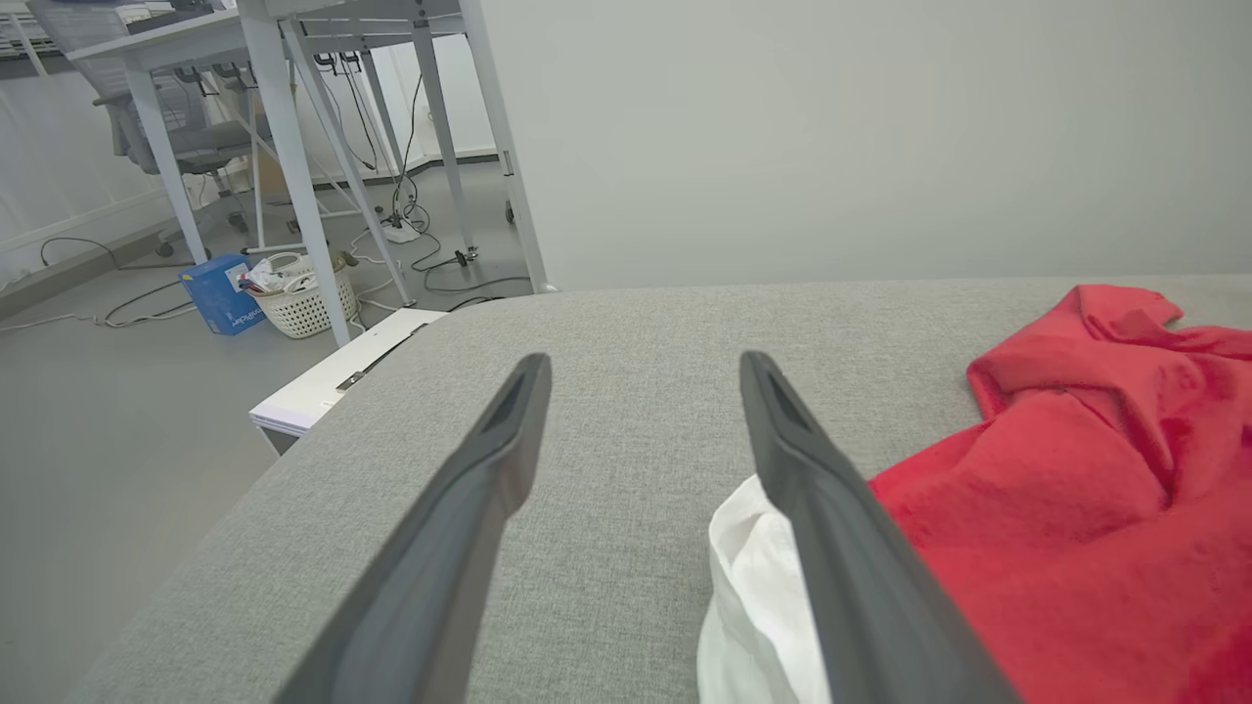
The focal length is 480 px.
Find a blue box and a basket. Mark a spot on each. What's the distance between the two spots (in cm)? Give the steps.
Blue box: pixel (223, 301), depth ≈ 133.0 cm
Basket: pixel (297, 316), depth ≈ 125.1 cm
Gap across the image ≈ 28.3 cm
Depth gap = 133.0 - 125.1 = 7.9 cm
Distance = √(gap across the image² + depth gap²) = √(28.3² + 7.9²) = 29.4 cm
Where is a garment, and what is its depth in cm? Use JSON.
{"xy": [1071, 511], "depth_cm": 18.1}
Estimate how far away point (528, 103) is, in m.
0.62
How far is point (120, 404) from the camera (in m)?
1.17
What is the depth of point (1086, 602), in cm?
15.4
